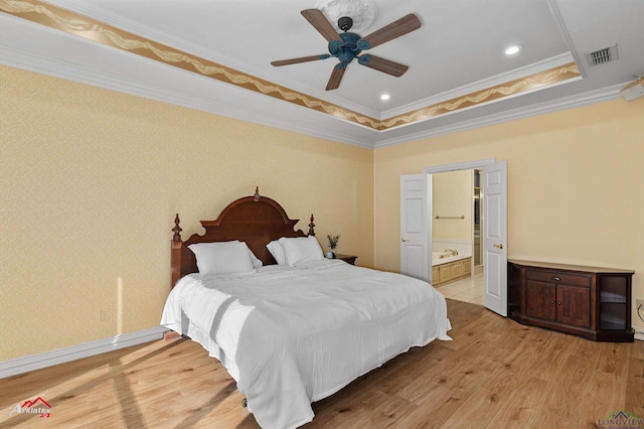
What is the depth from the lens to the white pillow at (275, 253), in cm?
417.2
